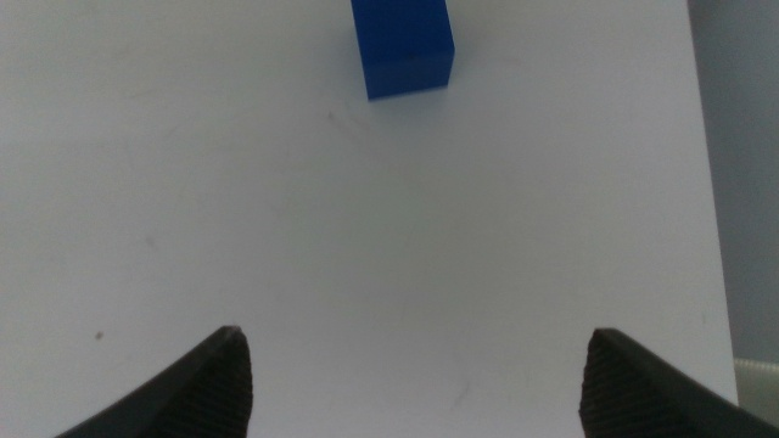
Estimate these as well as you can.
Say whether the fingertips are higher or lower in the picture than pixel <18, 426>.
Higher

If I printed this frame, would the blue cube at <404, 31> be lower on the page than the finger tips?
No

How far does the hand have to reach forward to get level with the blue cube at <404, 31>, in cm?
Approximately 22.1 cm

